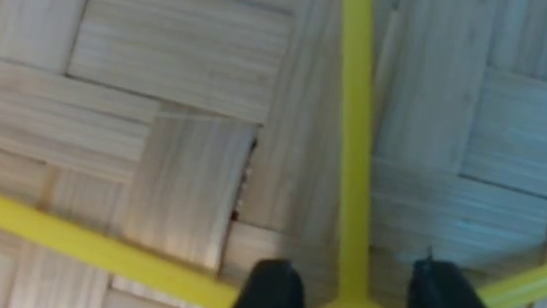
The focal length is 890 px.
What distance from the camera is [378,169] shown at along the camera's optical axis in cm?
12.8

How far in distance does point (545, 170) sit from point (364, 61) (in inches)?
1.22

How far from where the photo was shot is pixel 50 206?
0.429ft

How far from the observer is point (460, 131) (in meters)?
0.129

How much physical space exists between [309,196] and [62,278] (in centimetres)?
3.8

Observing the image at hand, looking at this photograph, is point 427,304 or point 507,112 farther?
point 507,112

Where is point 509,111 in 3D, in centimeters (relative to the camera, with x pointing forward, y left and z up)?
(12.9, -3.5, 0.6)

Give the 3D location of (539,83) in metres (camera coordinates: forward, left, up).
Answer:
(0.130, -0.039, 0.010)

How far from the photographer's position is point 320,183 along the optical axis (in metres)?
0.128

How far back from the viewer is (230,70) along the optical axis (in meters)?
0.128

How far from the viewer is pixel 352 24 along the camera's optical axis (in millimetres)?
129

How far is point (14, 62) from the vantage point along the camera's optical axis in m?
0.126

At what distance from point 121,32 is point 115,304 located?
0.129 feet

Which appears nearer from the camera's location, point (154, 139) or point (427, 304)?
point (427, 304)

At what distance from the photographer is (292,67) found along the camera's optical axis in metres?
0.129

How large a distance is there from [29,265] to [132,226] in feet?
0.055

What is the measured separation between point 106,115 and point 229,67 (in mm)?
18

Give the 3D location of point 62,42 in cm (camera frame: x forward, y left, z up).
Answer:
(12.6, 2.9, 1.6)

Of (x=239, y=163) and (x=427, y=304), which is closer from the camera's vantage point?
(x=427, y=304)

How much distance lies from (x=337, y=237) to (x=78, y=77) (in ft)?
0.139

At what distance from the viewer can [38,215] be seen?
13.1 centimetres
